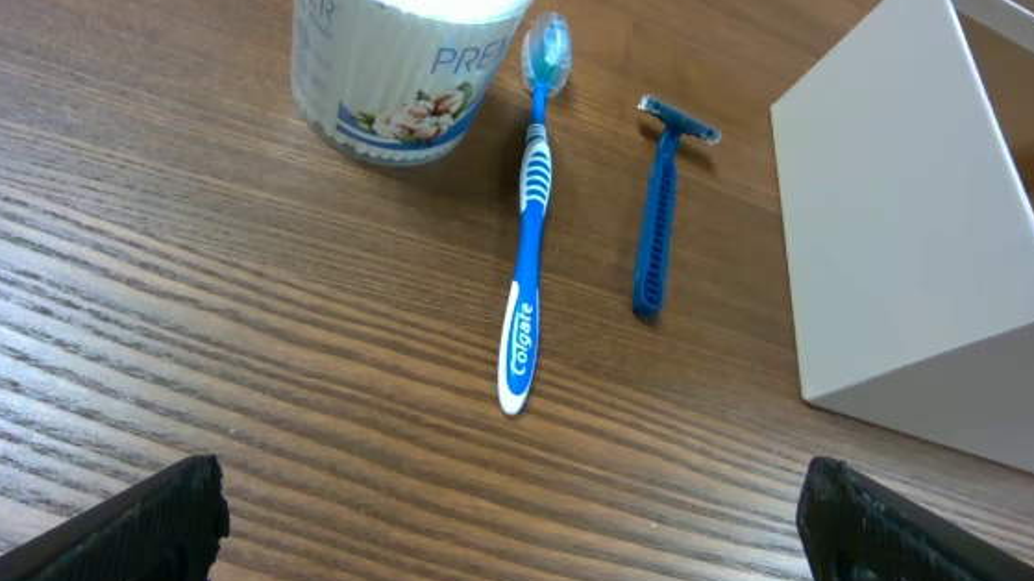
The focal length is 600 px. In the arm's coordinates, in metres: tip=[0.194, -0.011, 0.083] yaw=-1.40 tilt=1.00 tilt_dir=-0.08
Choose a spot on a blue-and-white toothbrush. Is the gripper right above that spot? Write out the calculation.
Blue-and-white toothbrush: at (548, 39)
Going straight down, the gripper lands at: (391, 539)
Gap right in the picture ≈ 0.046 m
Gap up in the picture ≈ 0.208 m
Picture right, in the arm's axes = (cos(yaw), sin(yaw)) = (cos(-1.40), sin(-1.40)) = (0.170, -0.985)
Picture up, in the arm's axes = (-sin(yaw), cos(yaw)) = (0.985, 0.170)
Move = gap right × picture right + gap up × picture up = 0.046 × (0.170, -0.985) + 0.208 × (0.985, 0.170) = (0.213, -0.010) m
New position = tip + move = (0.194, -0.011) + (0.213, -0.010) = (0.407, -0.021) m
Distance to move = √(0.213² + (-0.010)²) = 0.213 m
Lined up (within 0.02 m)? 0.213 ≥ 0.02, so no
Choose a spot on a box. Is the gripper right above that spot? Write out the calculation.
Box: at (947, 243)
Going straight down, the gripper lands at: (391, 539)
Gap right in the picture ≈ 0.176 m
Gap up in the picture ≈ 0.097 m
Picture right, in the arm's axes = (cos(yaw), sin(yaw)) = (cos(-1.40), sin(-1.40)) = (0.170, -0.985)
Picture up, in the arm's axes = (-sin(yaw), cos(yaw)) = (0.985, 0.170)
Move = gap right × picture right + gap up × picture up = 0.176 × (0.170, -0.985) + 0.097 × (0.985, 0.170) = (0.125, -0.157) m
New position = tip + move = (0.194, -0.011) + (0.125, -0.157) = (0.319, -0.168) m
Distance to move = √(0.125² + (-0.157)²) = 0.201 m
Lined up (within 0.02 m)? 0.201 ≥ 0.02, so no
